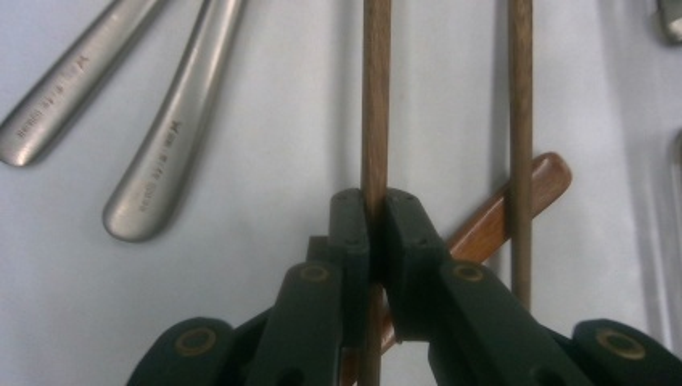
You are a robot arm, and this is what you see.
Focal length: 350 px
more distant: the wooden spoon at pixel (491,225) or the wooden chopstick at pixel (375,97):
The wooden spoon
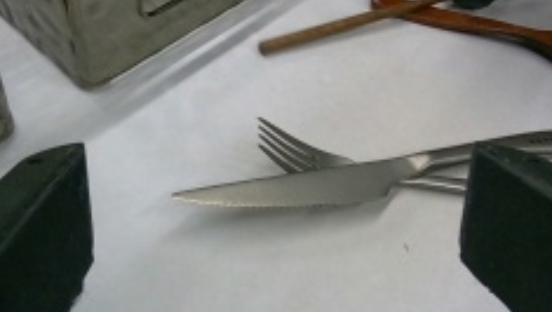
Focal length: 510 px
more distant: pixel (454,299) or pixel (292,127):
Pixel (292,127)
